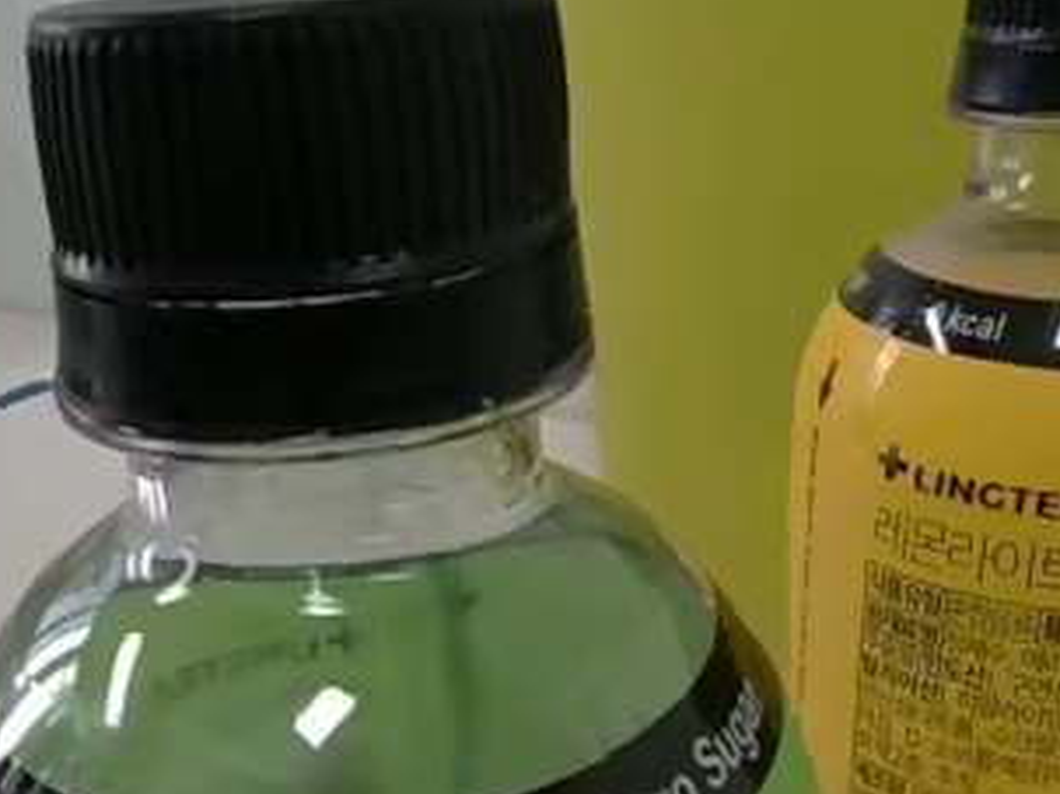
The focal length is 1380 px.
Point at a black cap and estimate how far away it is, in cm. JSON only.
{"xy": [320, 201], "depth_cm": 6.9}
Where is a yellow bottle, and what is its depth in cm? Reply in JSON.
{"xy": [1012, 575], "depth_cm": 14.5}
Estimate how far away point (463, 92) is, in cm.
7.0
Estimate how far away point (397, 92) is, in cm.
6.8
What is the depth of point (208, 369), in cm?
7.3
